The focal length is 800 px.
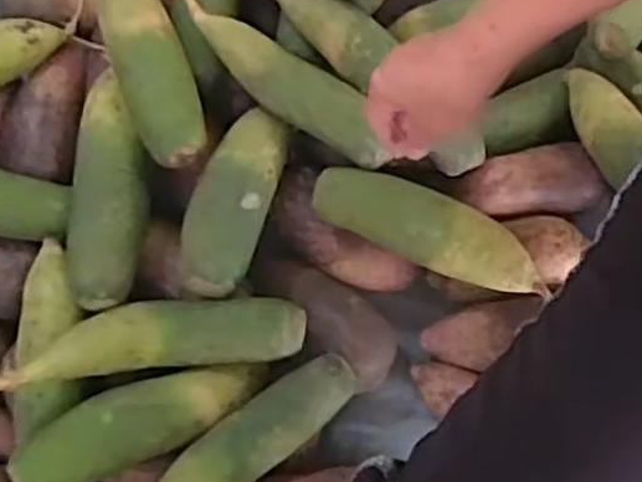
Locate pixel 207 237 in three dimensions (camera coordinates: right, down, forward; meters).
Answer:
(-0.085, -0.003, 0.622)

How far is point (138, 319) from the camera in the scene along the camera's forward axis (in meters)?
0.621

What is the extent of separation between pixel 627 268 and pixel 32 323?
475 millimetres

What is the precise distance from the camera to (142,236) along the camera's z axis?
26.41 inches

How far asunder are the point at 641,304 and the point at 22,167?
552 mm

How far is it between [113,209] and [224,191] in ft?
0.307

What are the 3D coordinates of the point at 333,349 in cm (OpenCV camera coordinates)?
(1.2, 9.0, 66.4)

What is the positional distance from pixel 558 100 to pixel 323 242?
0.809 ft

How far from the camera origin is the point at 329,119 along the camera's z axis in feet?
2.099

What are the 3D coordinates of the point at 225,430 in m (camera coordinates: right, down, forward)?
(-0.071, 0.144, 0.616)

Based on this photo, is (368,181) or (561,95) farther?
(561,95)

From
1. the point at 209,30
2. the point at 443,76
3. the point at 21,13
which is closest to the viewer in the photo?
the point at 443,76

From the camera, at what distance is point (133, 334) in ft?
2.026

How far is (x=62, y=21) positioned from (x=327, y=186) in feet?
1.063

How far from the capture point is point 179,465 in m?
0.610

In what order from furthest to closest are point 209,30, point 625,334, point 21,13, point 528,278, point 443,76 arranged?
point 21,13, point 209,30, point 528,278, point 443,76, point 625,334

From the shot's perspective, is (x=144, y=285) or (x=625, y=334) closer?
(x=625, y=334)

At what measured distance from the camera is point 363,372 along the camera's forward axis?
658 mm

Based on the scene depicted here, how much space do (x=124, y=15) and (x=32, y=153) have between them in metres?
0.149

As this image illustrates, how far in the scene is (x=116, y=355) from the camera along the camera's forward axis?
0.616 m

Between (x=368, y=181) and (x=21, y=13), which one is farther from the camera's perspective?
(x=21, y=13)

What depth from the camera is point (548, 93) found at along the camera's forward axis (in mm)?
700

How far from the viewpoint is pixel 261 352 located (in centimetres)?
62.2
